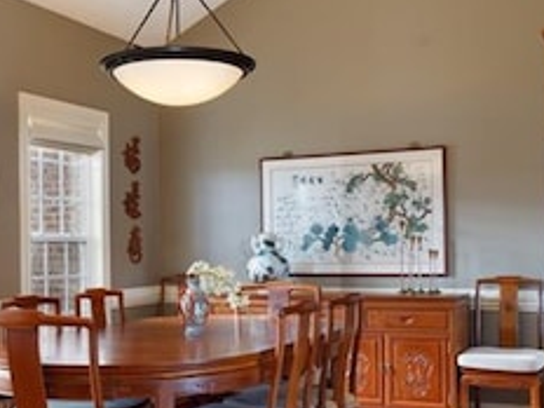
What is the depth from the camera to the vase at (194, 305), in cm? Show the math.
Edges: (192, 273), (196, 336)
Actual size parallel to the image plane ≈ 28.8 cm
Apparent size = √((196 - 192)² + (336 - 273)²) = 63 px
Focal length ≈ 850 px
Distance from the camera = focal length × actual size / apparent size = 850 × 28.8 / 63 = 388.6 cm
